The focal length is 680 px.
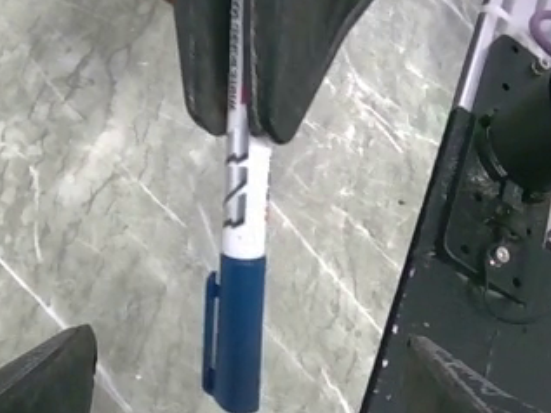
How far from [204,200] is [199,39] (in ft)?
0.683

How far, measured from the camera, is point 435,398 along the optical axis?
11.5cm

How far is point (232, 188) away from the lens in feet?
0.487

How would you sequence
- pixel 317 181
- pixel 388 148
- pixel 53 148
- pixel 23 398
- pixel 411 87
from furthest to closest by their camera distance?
pixel 411 87 > pixel 388 148 > pixel 317 181 > pixel 53 148 > pixel 23 398

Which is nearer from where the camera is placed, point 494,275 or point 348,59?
point 494,275

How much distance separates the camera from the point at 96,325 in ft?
0.965

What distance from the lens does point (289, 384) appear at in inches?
12.67

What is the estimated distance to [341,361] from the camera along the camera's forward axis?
0.339 m

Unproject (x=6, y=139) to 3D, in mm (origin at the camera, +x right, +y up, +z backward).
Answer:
(-123, 30, -312)

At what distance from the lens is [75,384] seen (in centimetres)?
12.9

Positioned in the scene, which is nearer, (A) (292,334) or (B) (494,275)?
(A) (292,334)

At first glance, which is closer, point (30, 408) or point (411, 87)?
point (30, 408)

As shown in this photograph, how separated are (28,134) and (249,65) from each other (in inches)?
8.25

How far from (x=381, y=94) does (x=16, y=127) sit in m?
0.220

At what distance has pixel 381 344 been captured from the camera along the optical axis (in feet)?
1.184

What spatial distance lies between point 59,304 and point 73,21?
151mm

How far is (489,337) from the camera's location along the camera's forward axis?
38.4 centimetres

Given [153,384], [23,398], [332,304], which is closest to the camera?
[23,398]

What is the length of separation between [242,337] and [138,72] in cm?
23.4

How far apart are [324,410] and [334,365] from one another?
0.95 inches

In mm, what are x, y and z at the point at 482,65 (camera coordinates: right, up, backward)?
(144, 98, -484)

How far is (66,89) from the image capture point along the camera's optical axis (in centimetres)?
33.7

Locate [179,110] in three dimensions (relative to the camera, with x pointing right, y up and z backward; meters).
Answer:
(-0.050, 0.050, -0.361)
